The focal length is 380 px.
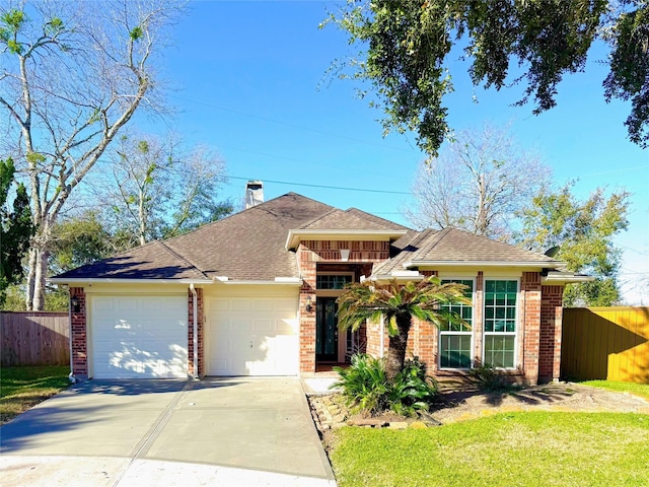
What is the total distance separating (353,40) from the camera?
5727 millimetres

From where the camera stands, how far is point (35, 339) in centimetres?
1197

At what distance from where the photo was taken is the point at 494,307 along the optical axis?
8.88 meters

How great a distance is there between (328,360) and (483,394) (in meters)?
5.31

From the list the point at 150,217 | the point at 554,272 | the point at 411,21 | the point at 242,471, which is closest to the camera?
the point at 242,471

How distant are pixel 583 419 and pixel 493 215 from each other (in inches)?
693

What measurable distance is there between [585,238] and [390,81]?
17815 mm

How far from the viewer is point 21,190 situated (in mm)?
9578

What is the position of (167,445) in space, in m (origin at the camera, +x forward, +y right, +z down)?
(5.36, -2.19, 2.83)

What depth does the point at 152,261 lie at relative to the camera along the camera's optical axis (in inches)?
405

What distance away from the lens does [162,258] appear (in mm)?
10492

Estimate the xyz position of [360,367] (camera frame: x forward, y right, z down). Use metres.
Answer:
(7.39, 0.69, 2.40)

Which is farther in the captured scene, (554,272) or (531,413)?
(554,272)

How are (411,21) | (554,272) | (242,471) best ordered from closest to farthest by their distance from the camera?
(242,471), (411,21), (554,272)

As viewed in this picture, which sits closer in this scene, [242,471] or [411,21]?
[242,471]

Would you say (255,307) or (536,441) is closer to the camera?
(536,441)

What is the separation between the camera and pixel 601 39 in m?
6.12

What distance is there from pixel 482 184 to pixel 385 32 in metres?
18.4

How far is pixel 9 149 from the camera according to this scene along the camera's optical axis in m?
15.3

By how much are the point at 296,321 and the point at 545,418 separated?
606cm

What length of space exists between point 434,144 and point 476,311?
4423 mm

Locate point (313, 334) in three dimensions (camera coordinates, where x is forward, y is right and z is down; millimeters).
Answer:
(9883, -275, 2344)

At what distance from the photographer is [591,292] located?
18844 millimetres
